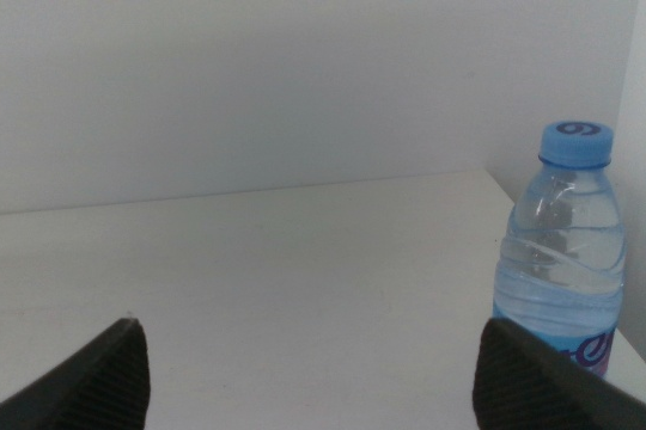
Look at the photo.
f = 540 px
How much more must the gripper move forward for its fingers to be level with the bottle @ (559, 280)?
~5.6in
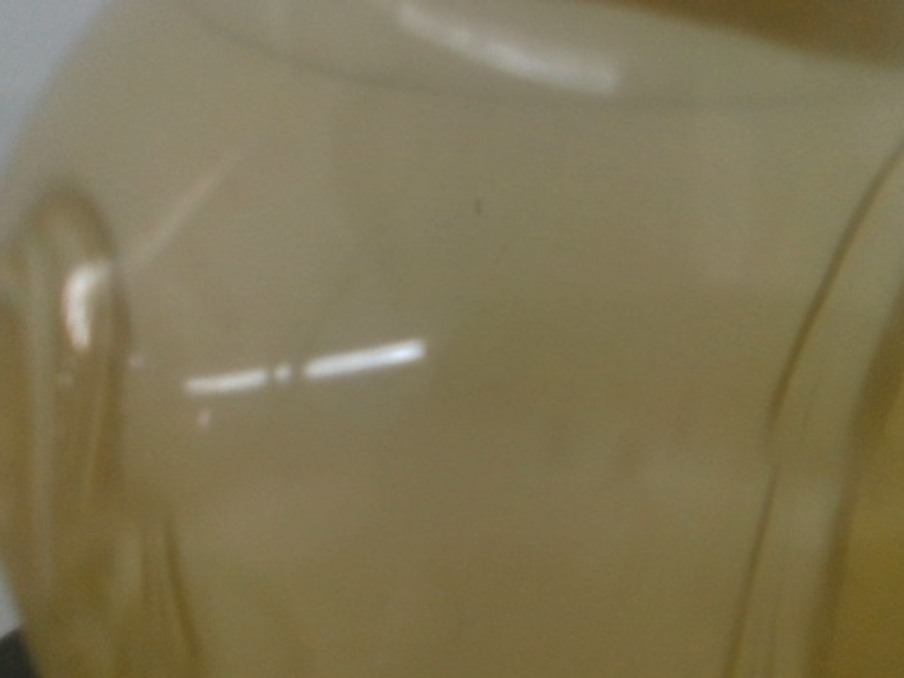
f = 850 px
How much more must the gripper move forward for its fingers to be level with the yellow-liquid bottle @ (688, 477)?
~4.1in
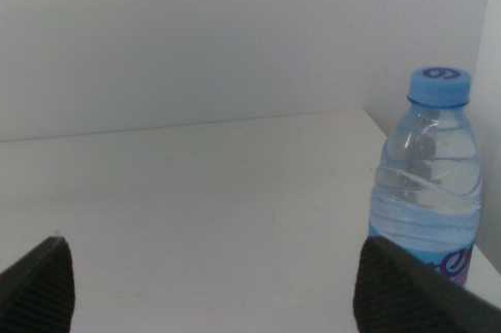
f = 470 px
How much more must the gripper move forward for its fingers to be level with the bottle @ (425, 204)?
~5.6in
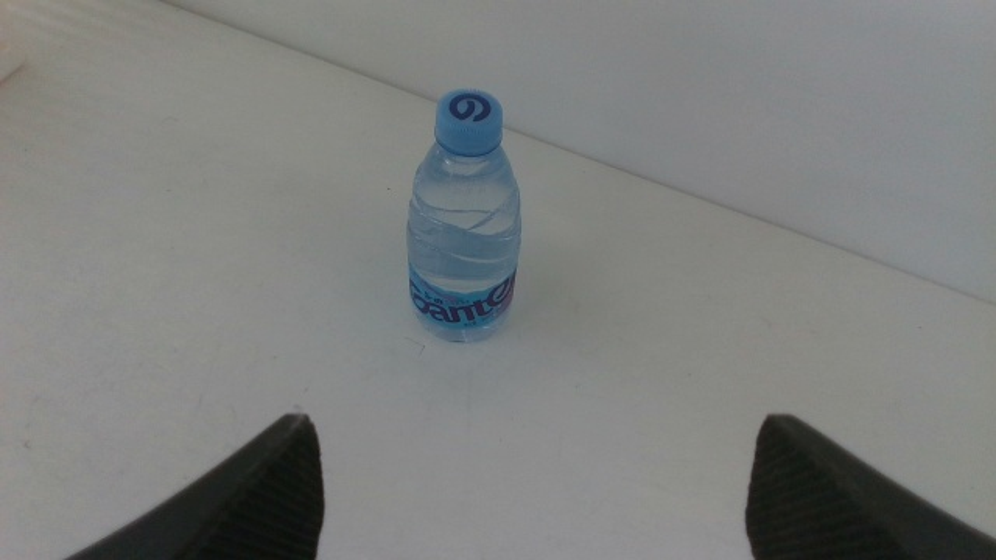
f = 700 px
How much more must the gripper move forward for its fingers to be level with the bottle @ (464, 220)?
~9.8in
